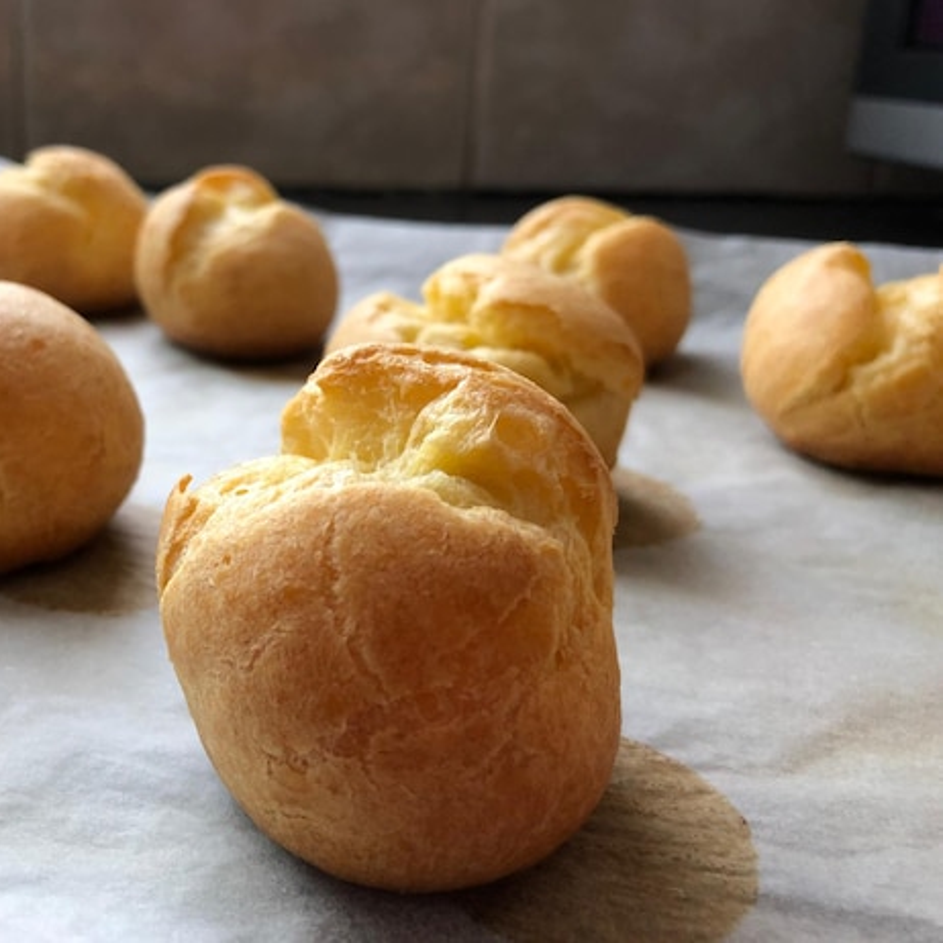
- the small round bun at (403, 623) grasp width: 54 millimeters
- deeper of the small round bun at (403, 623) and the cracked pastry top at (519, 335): the cracked pastry top
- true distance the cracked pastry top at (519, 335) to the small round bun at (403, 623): 117 millimeters
